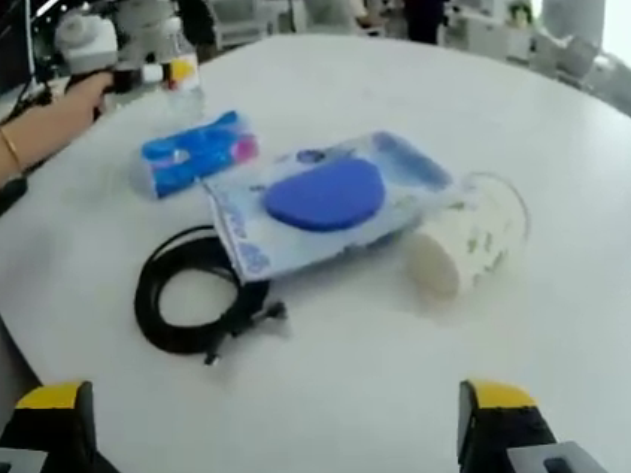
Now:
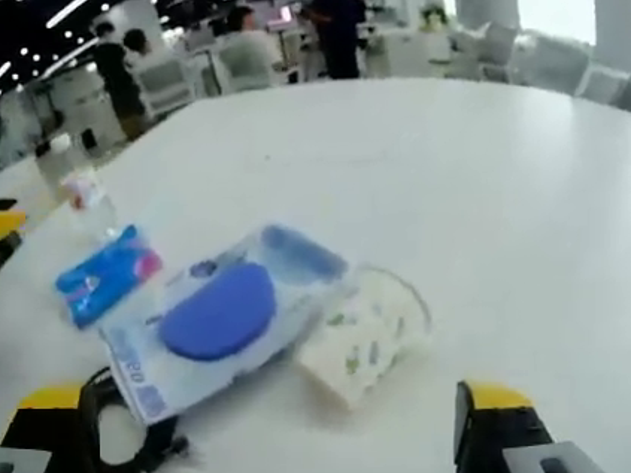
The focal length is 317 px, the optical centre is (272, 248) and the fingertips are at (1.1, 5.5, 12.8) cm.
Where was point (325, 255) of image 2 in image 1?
[432, 166]
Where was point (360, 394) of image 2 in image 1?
[470, 278]
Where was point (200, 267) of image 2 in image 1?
[307, 154]
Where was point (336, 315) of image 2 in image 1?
[455, 203]
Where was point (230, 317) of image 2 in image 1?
[340, 197]
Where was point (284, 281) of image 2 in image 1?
[391, 180]
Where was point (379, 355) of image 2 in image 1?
[491, 245]
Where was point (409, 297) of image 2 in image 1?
[518, 205]
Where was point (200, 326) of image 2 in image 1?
[310, 199]
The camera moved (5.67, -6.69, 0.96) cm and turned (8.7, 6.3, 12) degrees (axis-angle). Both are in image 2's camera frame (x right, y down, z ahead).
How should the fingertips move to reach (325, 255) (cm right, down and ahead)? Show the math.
In image 1: (432, 166)
Lens distortion: too large to triangulate
Estimated depth ≈ 27.5 cm
Right of the camera = (x - centre x) · depth / focal length = (325 - 272) · 27.5 / 317 = 4.6 cm
Down from the camera = (y - centre y) · depth / focal length = (255 - 248) · 27.5 / 317 = 0.6 cm
Offset = (right, down, depth) - fingertips = (4.6, 0.6, 27.5) - (1.1, 5.5, 12.8) = (3.5, -4.9, 14.7) cm
Would closing now pinch that exact spot? no
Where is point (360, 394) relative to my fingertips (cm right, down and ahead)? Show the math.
In image 1: (470, 278)
Lens distortion: too large to triangulate
Estimated depth ≈ 17.2 cm
Right of the camera ≈ 5.3 cm
Down from the camera ≈ 8.8 cm
Offset = (right, down, depth) - fingertips = (5.3, 8.8, 17.2) - (1.1, 5.5, 12.8) = (4.2, 3.3, 4.4) cm
Would closing now pinch that exact spot? no
